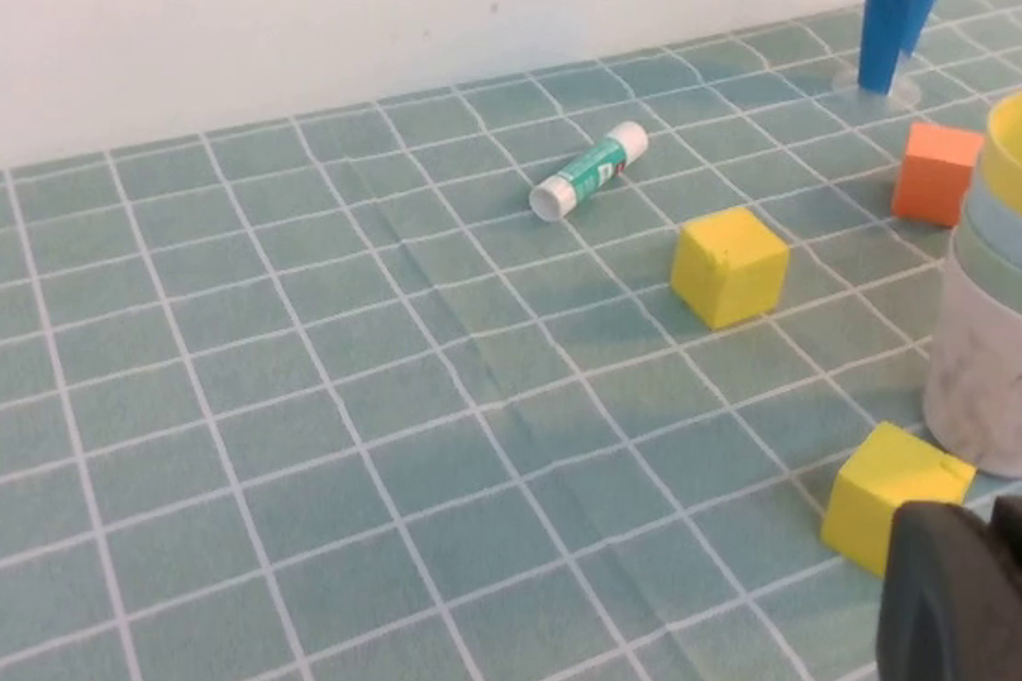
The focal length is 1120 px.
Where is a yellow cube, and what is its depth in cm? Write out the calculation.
Location: (893, 469)
Edges: (856, 560), (926, 443)
Apparent span = √((926 - 856)² + (560 - 443)²) = 136 px
True span ≈ 4.7 cm
Depth = focal length × true span / apparent span = 1120 × 4.7 / 136 = 38.7 cm
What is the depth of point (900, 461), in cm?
38.6
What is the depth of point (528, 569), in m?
0.384
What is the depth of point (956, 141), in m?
0.562
